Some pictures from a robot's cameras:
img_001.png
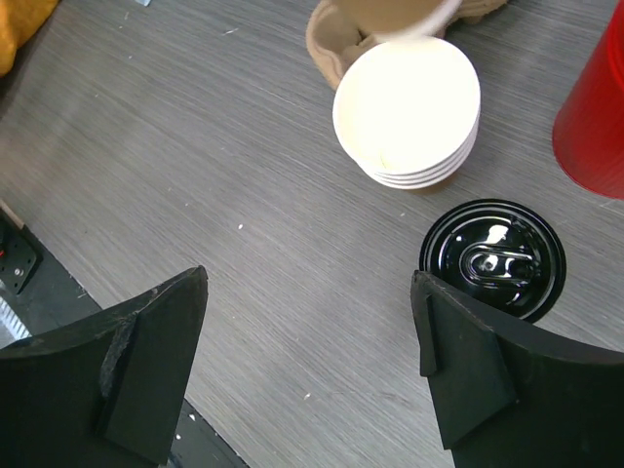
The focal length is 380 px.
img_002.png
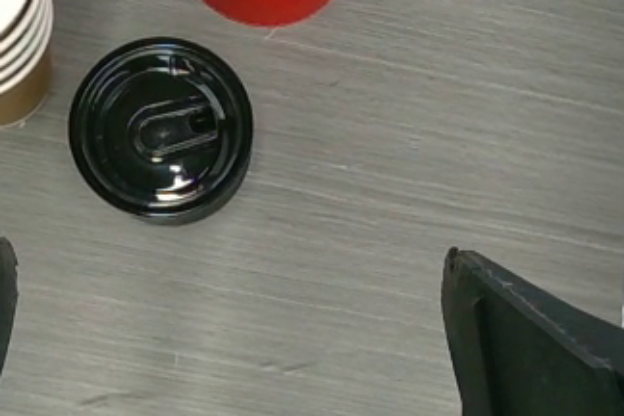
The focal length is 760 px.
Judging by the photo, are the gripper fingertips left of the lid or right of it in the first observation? Left.
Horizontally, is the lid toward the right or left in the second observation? Left.
